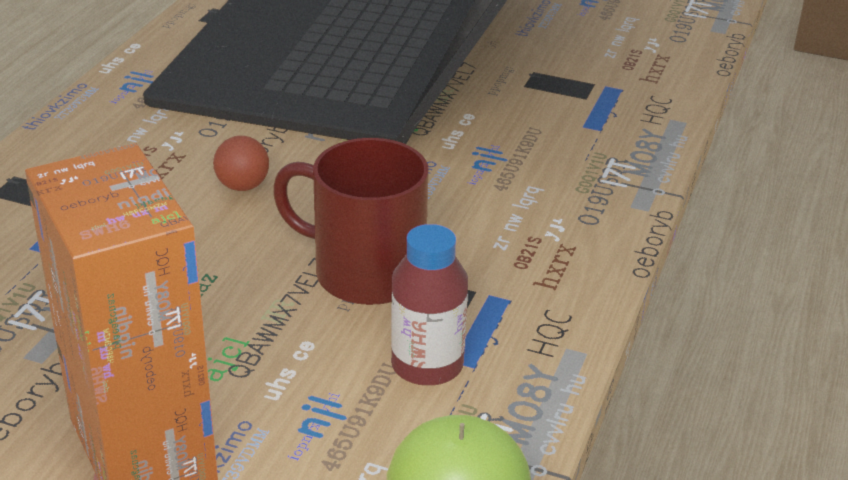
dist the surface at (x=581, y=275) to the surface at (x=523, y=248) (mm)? 51
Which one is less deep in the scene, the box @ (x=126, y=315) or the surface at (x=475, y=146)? box @ (x=126, y=315)
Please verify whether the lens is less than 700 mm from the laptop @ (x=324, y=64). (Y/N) N
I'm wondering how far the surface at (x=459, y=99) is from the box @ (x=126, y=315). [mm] 530
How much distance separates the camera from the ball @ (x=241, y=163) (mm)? 990
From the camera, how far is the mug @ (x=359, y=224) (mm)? 869
